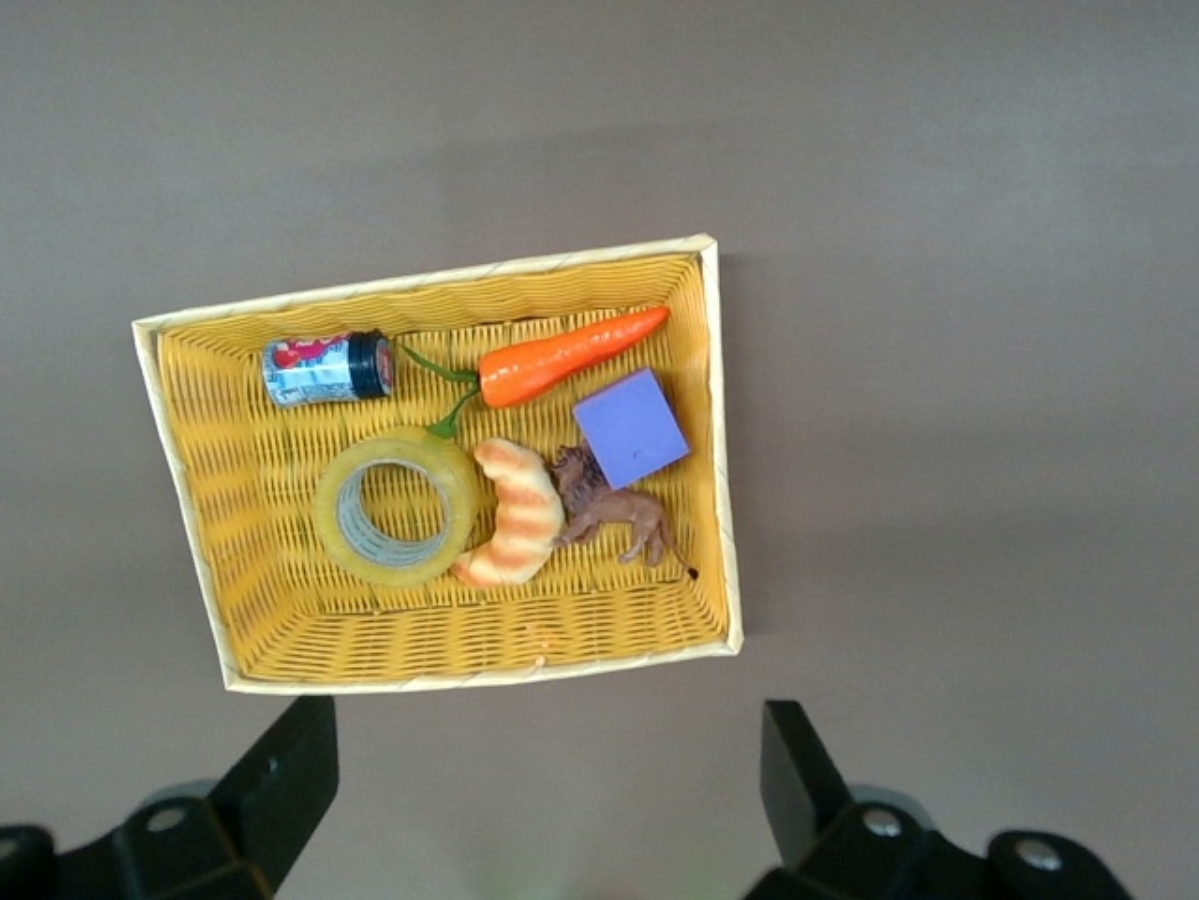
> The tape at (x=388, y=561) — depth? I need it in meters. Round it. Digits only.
0.53
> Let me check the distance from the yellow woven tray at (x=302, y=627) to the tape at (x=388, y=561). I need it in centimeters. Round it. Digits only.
11
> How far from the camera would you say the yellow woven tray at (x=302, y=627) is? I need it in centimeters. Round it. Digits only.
58
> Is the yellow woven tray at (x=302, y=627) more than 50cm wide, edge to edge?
no
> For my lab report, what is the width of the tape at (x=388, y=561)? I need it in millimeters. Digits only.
110
